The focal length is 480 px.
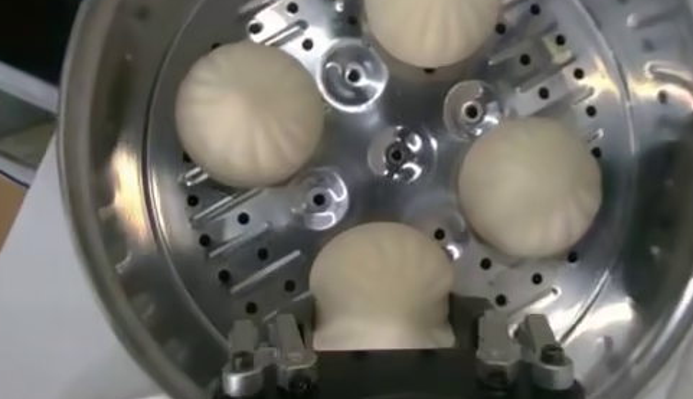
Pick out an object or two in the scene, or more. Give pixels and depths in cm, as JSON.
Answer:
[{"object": "steamer", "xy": [124, 120], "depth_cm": 24.1}]

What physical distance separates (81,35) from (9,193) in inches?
47.56

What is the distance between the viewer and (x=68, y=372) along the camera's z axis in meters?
0.414

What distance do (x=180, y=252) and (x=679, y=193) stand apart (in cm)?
26.2

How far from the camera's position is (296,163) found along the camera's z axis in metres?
0.247

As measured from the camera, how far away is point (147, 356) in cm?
19.3

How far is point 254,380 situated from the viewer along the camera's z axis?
0.485 feet

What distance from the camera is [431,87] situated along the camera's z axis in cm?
27.3

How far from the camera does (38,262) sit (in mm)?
418

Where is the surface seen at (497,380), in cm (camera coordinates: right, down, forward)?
(4.9, 5.9, 15.0)

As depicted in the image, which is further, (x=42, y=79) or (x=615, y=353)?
(x=42, y=79)

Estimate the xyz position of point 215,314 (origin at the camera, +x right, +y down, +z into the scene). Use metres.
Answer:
(-0.072, 0.063, 0.264)

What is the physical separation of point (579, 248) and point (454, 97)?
0.111 metres

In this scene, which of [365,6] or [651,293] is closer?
[651,293]

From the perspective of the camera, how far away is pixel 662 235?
0.230 meters

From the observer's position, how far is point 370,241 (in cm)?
23.5

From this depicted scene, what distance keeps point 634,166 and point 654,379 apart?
0.115 metres

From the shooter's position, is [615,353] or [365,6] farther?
[365,6]
